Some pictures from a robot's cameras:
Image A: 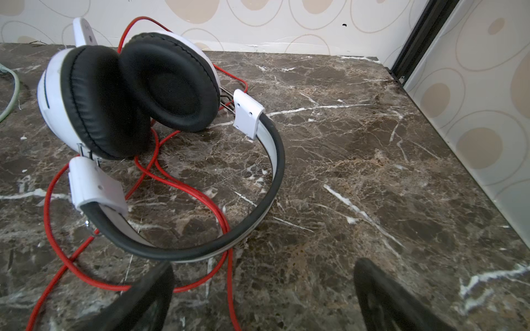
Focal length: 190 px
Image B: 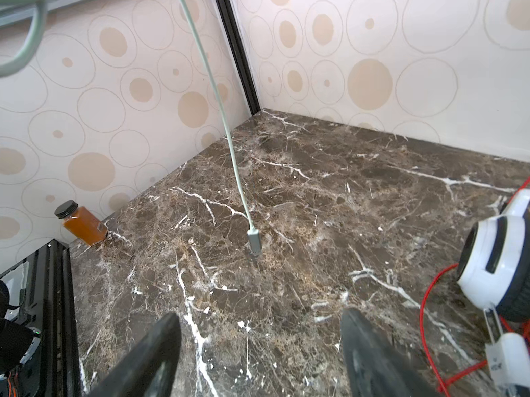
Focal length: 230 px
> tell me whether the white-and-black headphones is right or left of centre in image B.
right
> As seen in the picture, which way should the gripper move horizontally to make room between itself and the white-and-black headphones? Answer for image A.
right
